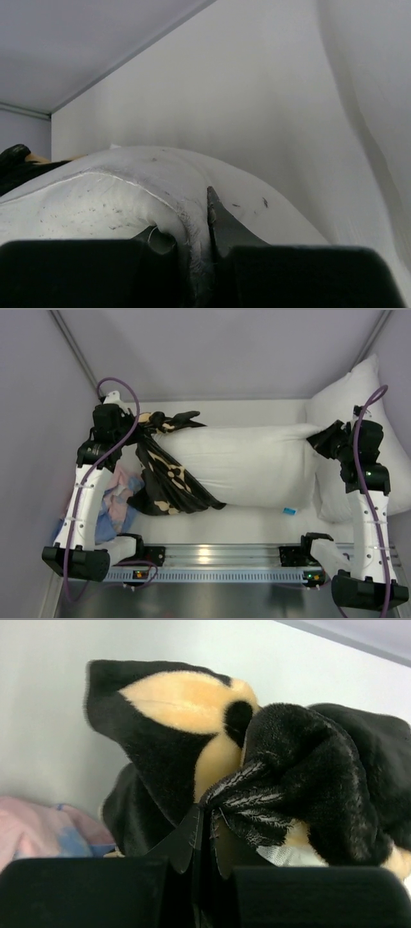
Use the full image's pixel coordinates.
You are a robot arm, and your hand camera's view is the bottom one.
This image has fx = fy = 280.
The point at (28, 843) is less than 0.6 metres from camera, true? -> Yep.
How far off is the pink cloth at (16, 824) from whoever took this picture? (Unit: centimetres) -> About 31.4 centimetres.
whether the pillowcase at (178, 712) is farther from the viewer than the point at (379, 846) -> Yep.
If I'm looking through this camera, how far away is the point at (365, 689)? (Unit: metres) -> About 0.593 metres.
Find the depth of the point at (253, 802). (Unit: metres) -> About 0.132 metres.
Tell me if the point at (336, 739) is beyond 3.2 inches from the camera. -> Yep.
